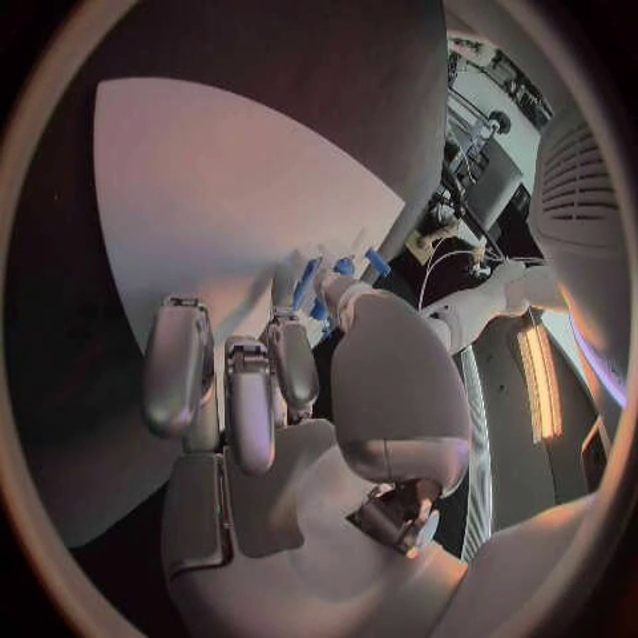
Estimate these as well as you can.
Depth estimate for the surface at (x=415, y=138), please. Measure in inches.
6.1 inches
What's the depth to the surface at (x=230, y=328)? Measure in inches.
5.0 inches
What is the true 3D distance from the surface at (x=198, y=222) to the surface at (x=472, y=364)? Measure in inches.
121.8 inches
Depth comparison between the surface at (x=198, y=222) and the surface at (x=315, y=251): which is farther?
The surface at (x=315, y=251)
Let me know whether the surface at (x=465, y=310) is farther from the camera than 7.2 inches. True or false?
True
The surface at (x=259, y=269) or the surface at (x=472, y=364), which one's closer?
The surface at (x=259, y=269)
